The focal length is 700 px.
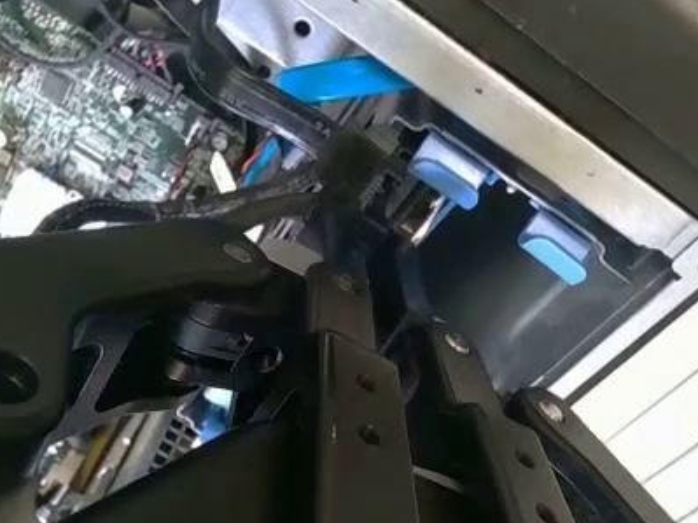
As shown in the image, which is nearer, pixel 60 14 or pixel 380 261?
pixel 380 261

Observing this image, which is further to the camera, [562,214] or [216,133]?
[216,133]

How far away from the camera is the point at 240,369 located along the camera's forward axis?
4.54 inches

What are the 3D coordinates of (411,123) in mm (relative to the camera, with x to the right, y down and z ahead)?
(14, -30, 151)

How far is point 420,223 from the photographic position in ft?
0.554

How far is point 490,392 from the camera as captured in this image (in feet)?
0.382

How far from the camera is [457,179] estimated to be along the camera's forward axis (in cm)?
15.0

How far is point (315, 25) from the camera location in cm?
19.7

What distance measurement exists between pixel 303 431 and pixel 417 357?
43 mm

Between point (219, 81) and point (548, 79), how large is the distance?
60 mm

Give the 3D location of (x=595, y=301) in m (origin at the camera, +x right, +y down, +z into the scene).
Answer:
(0.060, 0.010, 0.170)

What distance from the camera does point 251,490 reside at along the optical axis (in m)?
0.078

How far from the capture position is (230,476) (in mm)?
78

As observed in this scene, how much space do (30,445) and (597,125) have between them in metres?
0.110

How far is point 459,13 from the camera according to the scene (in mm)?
124

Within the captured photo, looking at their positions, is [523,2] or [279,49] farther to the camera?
[279,49]

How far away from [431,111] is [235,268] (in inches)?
2.48
